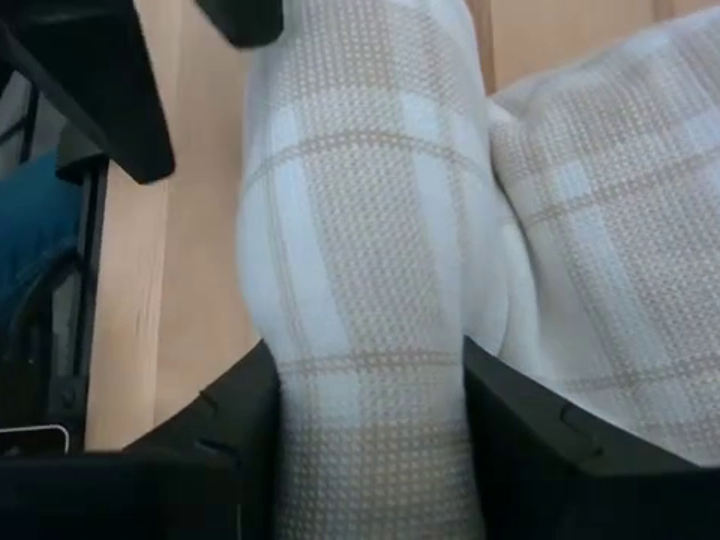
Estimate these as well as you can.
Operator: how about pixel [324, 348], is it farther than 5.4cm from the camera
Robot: yes
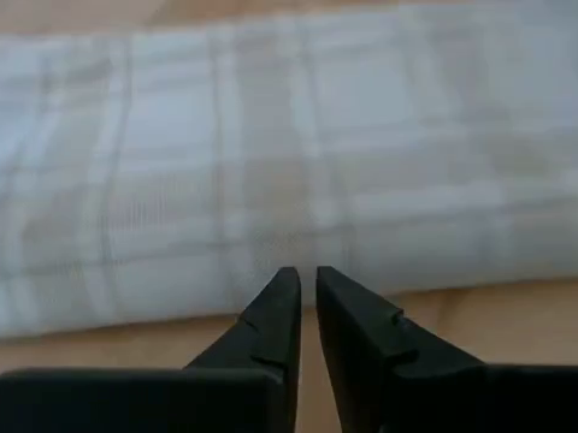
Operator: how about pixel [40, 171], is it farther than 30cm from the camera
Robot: no
